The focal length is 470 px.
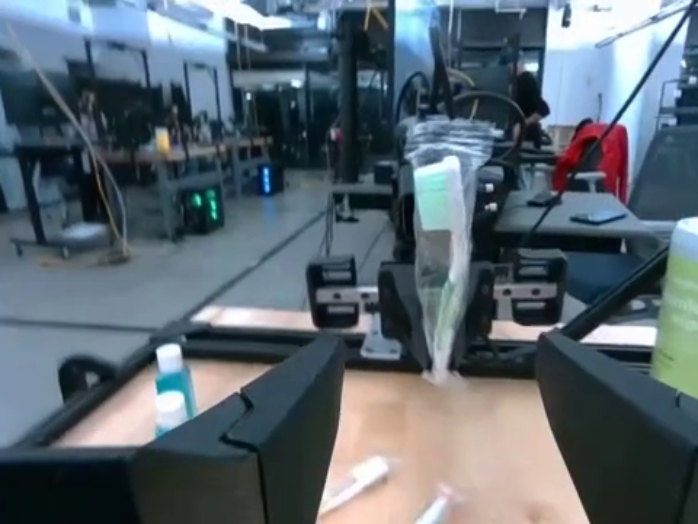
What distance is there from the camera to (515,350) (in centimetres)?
60.0

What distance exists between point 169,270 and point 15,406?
190.8 centimetres

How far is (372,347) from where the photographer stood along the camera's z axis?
63.0 cm

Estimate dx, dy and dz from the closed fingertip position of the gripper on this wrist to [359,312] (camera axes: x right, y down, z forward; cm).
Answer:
(-1.2, 1.7, 24.1)

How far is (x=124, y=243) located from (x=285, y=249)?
1511 mm

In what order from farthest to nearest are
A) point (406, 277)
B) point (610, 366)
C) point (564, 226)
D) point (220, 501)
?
point (564, 226) → point (406, 277) → point (610, 366) → point (220, 501)

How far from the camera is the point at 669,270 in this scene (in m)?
0.457

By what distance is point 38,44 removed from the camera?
5.150 metres

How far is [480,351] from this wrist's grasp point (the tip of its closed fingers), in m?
0.530

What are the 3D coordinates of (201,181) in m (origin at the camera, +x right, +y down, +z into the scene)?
(-1.617, -0.892, 5.400)

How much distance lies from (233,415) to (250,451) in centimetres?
1.0

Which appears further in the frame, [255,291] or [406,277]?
[255,291]

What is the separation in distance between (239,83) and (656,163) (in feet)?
17.310

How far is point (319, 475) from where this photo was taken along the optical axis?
0.086 meters

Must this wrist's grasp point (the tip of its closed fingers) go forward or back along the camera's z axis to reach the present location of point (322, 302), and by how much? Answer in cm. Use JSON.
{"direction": "forward", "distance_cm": 24.1}

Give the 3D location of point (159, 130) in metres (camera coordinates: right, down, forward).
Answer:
(-1.977, -1.381, 5.158)

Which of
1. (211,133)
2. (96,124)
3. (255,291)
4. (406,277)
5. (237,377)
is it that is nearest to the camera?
(406,277)

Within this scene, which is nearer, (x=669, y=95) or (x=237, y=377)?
(x=237, y=377)

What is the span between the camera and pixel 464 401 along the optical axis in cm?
53.8

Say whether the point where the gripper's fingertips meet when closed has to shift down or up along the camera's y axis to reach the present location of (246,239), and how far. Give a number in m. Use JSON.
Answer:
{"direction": "up", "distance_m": 0.249}

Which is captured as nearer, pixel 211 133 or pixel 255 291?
pixel 255 291

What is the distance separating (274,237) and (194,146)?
155.9cm

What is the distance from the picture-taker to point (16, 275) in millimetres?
4000

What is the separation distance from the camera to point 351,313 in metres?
0.354

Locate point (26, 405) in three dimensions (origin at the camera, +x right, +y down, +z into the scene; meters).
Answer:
(-1.421, 0.637, 2.215)

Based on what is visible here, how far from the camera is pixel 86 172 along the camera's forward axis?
4.826 meters

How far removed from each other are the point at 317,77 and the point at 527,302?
6267mm
